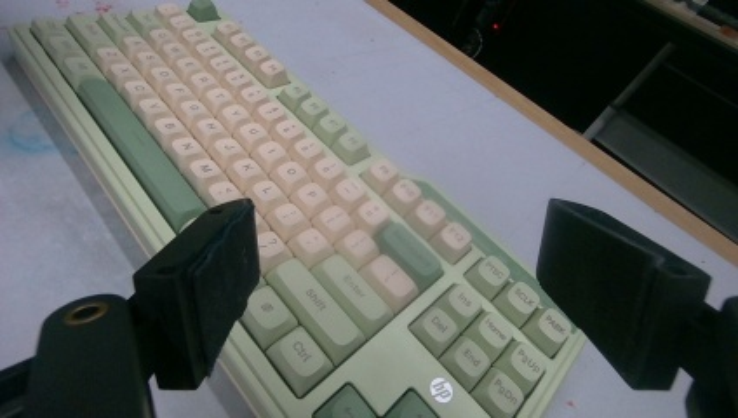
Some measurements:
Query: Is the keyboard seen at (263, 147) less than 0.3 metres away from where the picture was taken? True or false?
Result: true
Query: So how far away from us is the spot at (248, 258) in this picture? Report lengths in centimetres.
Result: 9.3 centimetres
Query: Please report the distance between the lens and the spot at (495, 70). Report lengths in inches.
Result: 74.2 inches
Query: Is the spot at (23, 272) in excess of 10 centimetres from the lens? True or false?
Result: true
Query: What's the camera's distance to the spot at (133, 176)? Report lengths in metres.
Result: 0.190 metres
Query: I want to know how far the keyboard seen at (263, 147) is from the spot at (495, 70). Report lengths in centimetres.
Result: 192.2 centimetres
